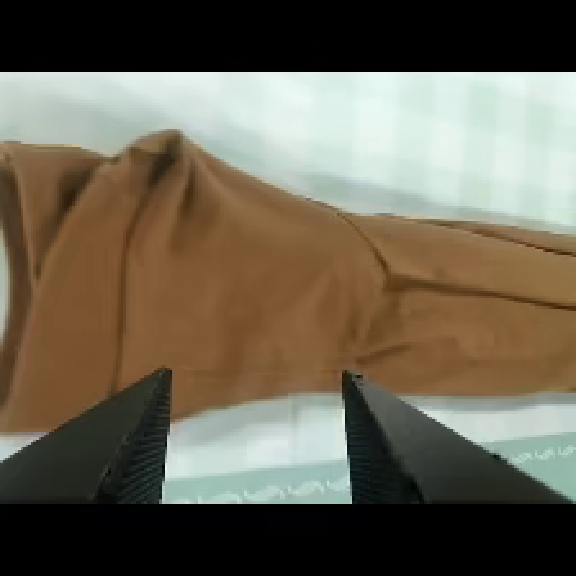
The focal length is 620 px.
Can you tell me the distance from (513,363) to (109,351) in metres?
0.353

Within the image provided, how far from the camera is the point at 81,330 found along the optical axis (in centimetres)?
35.5

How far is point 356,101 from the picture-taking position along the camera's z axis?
1.508 ft

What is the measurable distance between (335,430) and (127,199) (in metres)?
0.227

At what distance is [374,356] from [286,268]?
10.7cm

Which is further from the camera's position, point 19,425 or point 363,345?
point 363,345

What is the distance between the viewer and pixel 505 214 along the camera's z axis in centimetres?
54.7

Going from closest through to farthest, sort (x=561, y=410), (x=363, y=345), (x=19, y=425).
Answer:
(x=19, y=425)
(x=363, y=345)
(x=561, y=410)

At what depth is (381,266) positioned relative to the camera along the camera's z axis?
0.456 metres

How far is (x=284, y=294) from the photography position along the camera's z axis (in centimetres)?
42.0

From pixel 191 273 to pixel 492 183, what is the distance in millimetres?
299

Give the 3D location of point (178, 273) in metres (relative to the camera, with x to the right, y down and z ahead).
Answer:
(-0.055, -0.015, 0.382)

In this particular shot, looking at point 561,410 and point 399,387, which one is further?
point 561,410

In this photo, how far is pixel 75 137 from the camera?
14.00 inches

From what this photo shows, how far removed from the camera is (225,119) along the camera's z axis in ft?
1.325

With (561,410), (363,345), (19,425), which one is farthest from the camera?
(561,410)

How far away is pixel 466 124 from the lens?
0.520 meters

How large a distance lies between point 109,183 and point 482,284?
1.038ft

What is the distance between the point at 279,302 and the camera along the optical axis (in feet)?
1.373

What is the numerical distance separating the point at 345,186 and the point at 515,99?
211 mm

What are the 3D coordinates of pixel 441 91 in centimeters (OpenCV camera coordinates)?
(14.0, -16.8, 50.2)

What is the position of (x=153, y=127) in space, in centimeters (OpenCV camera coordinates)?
(-7.1, -10.5, 37.9)

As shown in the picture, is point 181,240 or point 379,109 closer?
point 181,240
